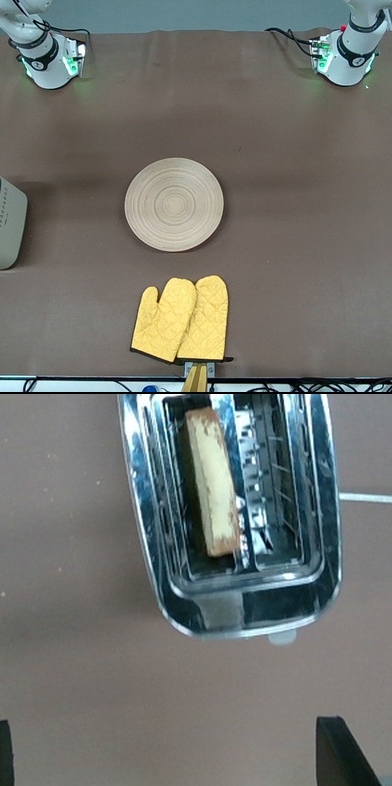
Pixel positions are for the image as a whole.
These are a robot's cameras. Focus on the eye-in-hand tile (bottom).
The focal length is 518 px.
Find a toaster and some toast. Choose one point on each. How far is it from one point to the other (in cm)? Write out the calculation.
Toaster: at (228, 617), depth ≈ 40.4 cm
Toast: at (211, 481), depth ≈ 36.8 cm
Gap in the image plane ≈ 10.3 cm
Depth gap = 40.4 - 36.8 = 3.6 cm
Distance = √(gap in the image plane² + depth gap²) = √(10.3² + 3.6²) = 10.9 cm
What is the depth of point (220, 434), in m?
0.372
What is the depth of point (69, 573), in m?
0.584
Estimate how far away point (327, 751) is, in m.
0.137
